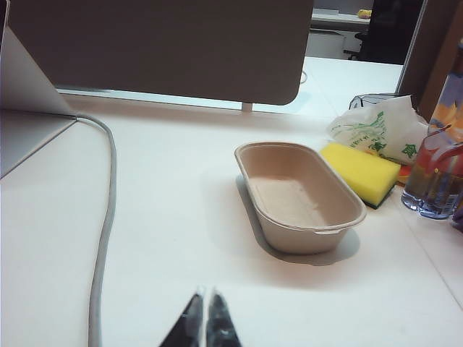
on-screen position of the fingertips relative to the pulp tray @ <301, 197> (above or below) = below
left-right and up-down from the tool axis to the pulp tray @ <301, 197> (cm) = right by 9.2 / down by 11.0
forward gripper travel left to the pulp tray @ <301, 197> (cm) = 27.4
